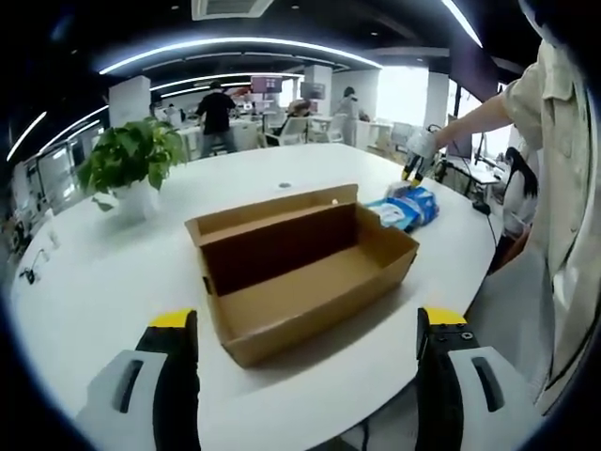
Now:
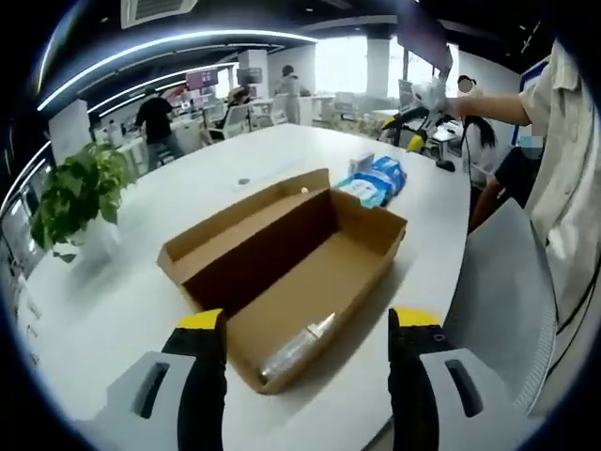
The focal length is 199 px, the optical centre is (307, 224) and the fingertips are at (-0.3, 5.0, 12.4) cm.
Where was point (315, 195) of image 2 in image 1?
[340, 205]
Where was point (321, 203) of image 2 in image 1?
[345, 215]
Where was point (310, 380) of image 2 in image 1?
[289, 364]
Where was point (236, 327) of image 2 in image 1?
[231, 301]
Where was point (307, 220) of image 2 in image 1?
[329, 227]
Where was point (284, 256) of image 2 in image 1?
[299, 253]
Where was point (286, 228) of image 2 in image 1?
[309, 229]
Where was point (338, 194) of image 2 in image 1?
[363, 209]
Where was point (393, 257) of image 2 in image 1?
[402, 280]
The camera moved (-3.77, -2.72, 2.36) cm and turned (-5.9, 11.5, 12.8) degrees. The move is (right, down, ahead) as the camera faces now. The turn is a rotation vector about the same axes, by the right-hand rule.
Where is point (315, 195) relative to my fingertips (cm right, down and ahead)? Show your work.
Same point in image 1: (340, 205)
Lens distortion: small
Without the rotation = (340, 205) rotated by (5.9, -11.5, -12.8) degrees = (293, 182)
Parallax in x = 293 - 315 = -22 px
Pixels from centre = 293 - 307 = -14 px
Depth = (focal length × move right - pixels from centre × move ahead) / parallax = (199 × (-3.77) - (-14) × 2.36) / (-22) = (-750.23 - (-33.04)) / (-22) = -717.19 / (-22) = 32.6 cm
Right of the camera = (x - centre x) × depth / focal length = (315 - 307) × 32.6 / 199 = 1.3 cm
Down from the camera = (y - centre y) × depth / focal length = (195 - 224) × 32.6 / 199 = -4.8 cm
From the fingertips = (right, down, depth) - fingertips = (1.3, -4.8, 32.6) - (-0.3, 5.0, 12.4) = (1.6, -9.8, 20.2) cm
Would the fingertips close on that exact spot? no
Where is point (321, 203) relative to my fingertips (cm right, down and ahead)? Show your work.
Same point in image 1: (345, 215)
Lens distortion: small
Without the rotation = (345, 215) rotated by (5.9, -11.5, -12.8) degrees = (300, 191)
Parallax in x = 300 - 321 = -21 px
Pixels from centre = 300 - 307 = -7 px
Depth = (focal length × move right - pixels from centre × move ahead) / parallax = (199 × (-3.77) - (-7) × 2.36) / (-21) = (-750.23 - (-16.52)) / (-21) = -733.71 / (-21) = 34.9 cm
Right of the camera = (x - centre x) × depth / focal length = (321 - 307) × 34.9 / 199 = 2.5 cm
Down from the camera = (y - centre y) × depth / focal length = (203 - 224) × 34.9 / 199 = -3.7 cm
From the fingertips = (right, down, depth) - fingertips = (2.5, -3.7, 34.9) - (-0.3, 5.0, 12.4) = (2.8, -8.7, 22.5) cm
Would the fingertips close on that exact spot? no
